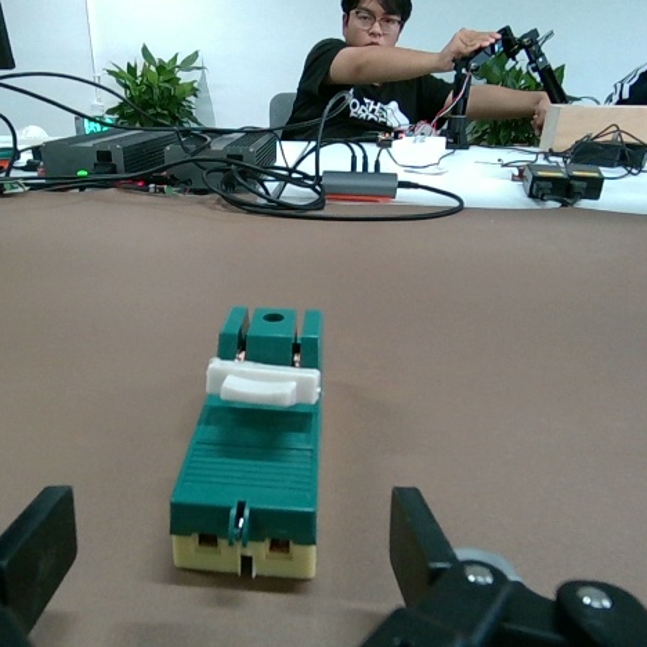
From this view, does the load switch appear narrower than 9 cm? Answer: yes
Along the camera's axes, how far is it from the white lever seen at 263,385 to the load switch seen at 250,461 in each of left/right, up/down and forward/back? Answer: 0.4 cm to the left, 2.3 cm down, 0.6 cm back
